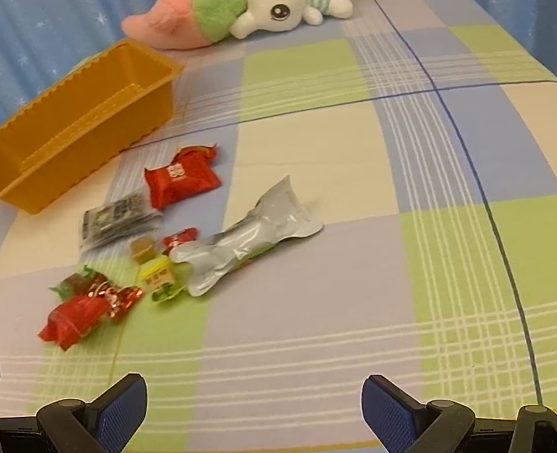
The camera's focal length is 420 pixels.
I need to know if pixel (x=357, y=417) is closer than 10 centimeters to the camera. Answer: no
Need depth of pixel (x=481, y=138) from the camera. Answer: 36.6 centimeters
How do pixel (x=220, y=174) and pixel (x=75, y=23) compare, which is closer to the camera? Answer: pixel (x=220, y=174)
Work out how far pixel (x=220, y=174) is from pixel (x=80, y=189). Answer: 18.5 centimeters
From this vantage point, how far off is pixel (x=209, y=208)? Answer: 38.6 centimeters
So how far away from us is pixel (x=64, y=145) in this picture? Answer: 41.6 centimeters
How far into the scene is pixel (x=80, y=189), counting from the camera? Answer: 46.9 centimeters
I'm wondering how far pixel (x=64, y=145) is from pixel (x=209, y=208). Answer: 18.4 centimeters
